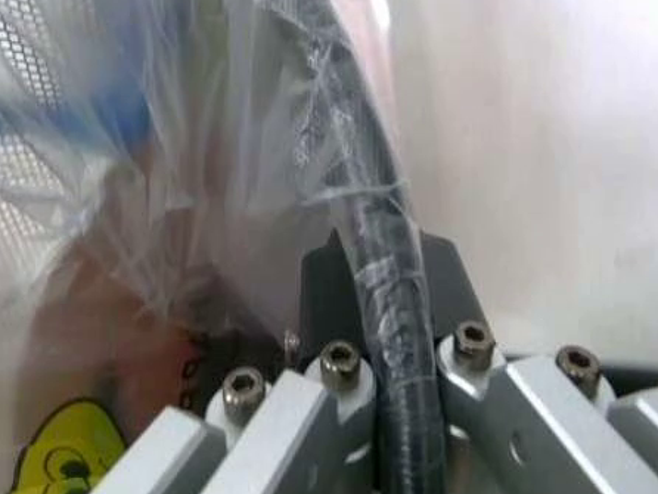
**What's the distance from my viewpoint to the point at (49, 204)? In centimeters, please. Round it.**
It's roughly 19 cm from the lens.

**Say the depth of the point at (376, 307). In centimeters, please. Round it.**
About 10 cm from the camera.

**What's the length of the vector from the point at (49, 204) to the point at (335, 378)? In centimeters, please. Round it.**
They're about 15 cm apart.

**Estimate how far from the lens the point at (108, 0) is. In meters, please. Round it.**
Roughly 0.15 m.

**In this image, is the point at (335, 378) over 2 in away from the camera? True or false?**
True

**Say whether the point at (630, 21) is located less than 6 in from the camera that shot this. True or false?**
False

